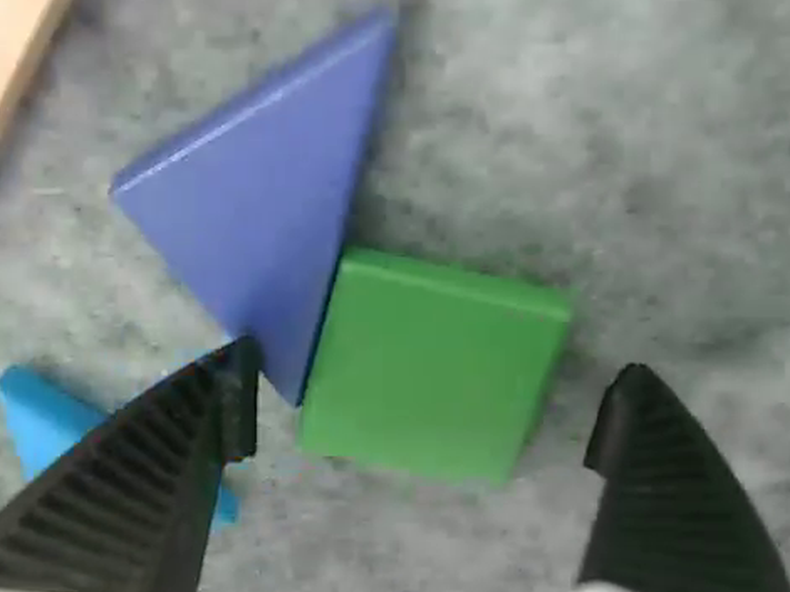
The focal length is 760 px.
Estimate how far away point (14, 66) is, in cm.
9.6
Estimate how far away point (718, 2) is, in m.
0.095
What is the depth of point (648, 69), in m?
0.099
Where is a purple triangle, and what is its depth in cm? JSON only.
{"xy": [260, 198], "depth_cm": 10.3}
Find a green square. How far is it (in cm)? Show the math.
Pixel: (436, 364)
Edge pixels: (319, 345), (546, 396)
Apparent size = sqrt((546 - 319)^2 + (396 - 345)^2) = 233 px
True size: about 3.4 cm
Depth = focal length * true size / apparent size = 760 * 3.4 / 233 = 11.1 cm
